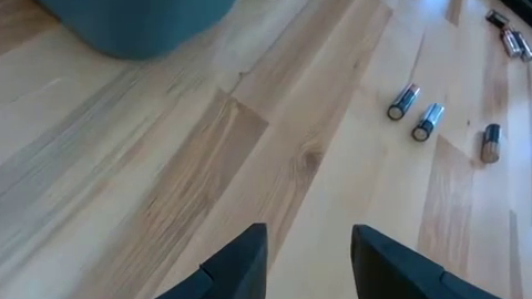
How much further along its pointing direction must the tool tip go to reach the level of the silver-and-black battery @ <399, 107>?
20.6 centimetres

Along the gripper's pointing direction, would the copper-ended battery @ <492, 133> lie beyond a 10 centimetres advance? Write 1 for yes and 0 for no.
1

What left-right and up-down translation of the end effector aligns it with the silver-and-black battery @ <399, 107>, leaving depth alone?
9.0 centimetres right, 1.1 centimetres up

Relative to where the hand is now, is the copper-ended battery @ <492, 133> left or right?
Right

